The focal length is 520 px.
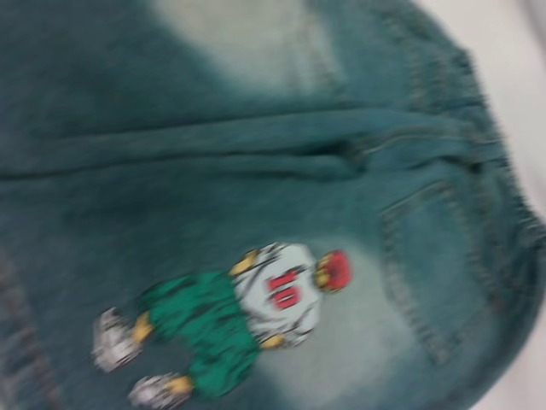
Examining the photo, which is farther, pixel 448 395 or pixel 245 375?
pixel 448 395

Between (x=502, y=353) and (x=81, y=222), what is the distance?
1.040 feet

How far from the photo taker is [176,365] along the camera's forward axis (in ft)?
0.80

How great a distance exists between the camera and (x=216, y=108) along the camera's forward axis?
308mm

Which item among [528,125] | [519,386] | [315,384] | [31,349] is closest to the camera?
[31,349]

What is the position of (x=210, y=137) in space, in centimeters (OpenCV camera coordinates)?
(-3.1, -3.9, 28.1)

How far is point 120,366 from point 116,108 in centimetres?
12.5

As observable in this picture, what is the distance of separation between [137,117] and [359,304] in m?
0.18

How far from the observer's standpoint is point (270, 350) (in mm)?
288

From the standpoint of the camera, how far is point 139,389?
22.9cm

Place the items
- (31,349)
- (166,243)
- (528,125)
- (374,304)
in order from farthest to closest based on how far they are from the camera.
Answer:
(528,125) > (374,304) > (166,243) > (31,349)

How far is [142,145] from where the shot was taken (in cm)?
25.7

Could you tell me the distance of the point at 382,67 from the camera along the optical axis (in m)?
0.41

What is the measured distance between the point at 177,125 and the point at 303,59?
0.13 meters

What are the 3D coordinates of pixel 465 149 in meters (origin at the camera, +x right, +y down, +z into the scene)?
(0.157, -0.047, 0.415)

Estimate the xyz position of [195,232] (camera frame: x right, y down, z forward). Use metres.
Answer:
(-0.038, 0.013, 0.276)

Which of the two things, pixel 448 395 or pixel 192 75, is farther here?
pixel 448 395

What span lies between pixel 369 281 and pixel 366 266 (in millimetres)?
11

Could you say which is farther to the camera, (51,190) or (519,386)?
(519,386)

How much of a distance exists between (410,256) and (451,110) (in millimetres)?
143

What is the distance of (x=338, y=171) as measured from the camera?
341 millimetres

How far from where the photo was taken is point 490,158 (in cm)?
43.6

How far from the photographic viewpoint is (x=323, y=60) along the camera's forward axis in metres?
0.38
